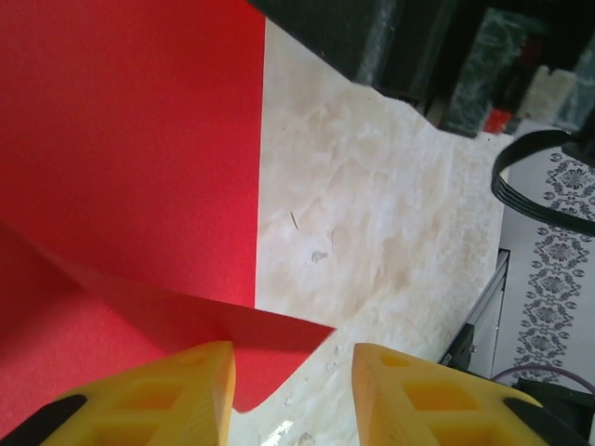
1. For my depth test, please say which of the spot at pixel column 352, row 334 and the spot at pixel column 231, row 202 is the farther object.
The spot at pixel column 352, row 334
2. Let me know the depth of the spot at pixel column 475, row 26.
62 millimetres
3. Which is closer to the camera if you compare the spot at pixel column 458, row 145 and the spot at pixel column 232, row 389?
The spot at pixel column 232, row 389
4. How much farther off is the spot at pixel column 570, row 408 than the spot at pixel column 67, row 65?
207 millimetres
